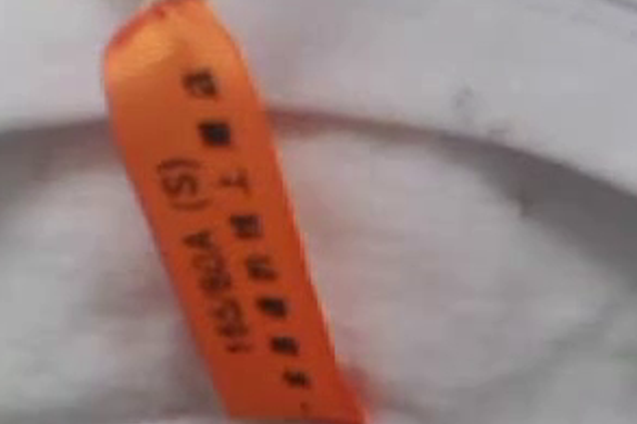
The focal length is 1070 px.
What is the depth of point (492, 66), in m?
0.110
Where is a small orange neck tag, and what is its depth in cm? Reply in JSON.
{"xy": [192, 127], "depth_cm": 10.2}
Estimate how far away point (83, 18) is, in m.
0.105
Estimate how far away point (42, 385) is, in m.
0.115
